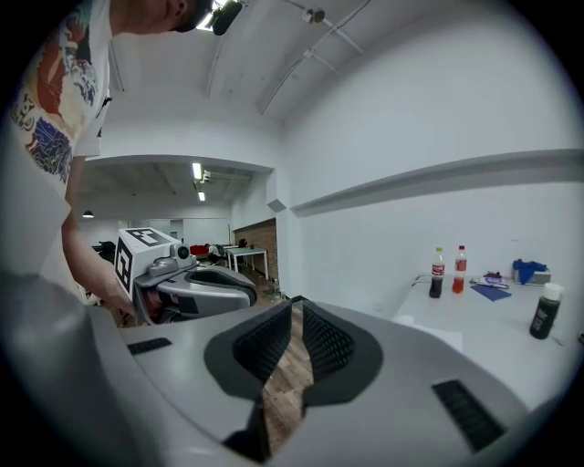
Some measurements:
If you stretched a string from the surface at (303, 290) straight to the surface at (337, 145), how long would it be?
I get 202 cm.
how far past the surface at (337, 145) is the surface at (303, 290), depth-wise
81 cm behind.
From where the camera is, is the surface at (304, 121) the more distant one compared to the surface at (185, 300)?
yes
What depth would a depth sensor at the camera report for the surface at (256, 224)?
376 cm, roughly.
the surface at (350, 179) vs the surface at (307, 132), which is further away
That's the surface at (307, 132).
How far does the surface at (304, 121) sit from the surface at (307, 132)?
They're about 26 cm apart.
how far apart the surface at (350, 179) and the surface at (185, 300)
Approximately 137 cm.
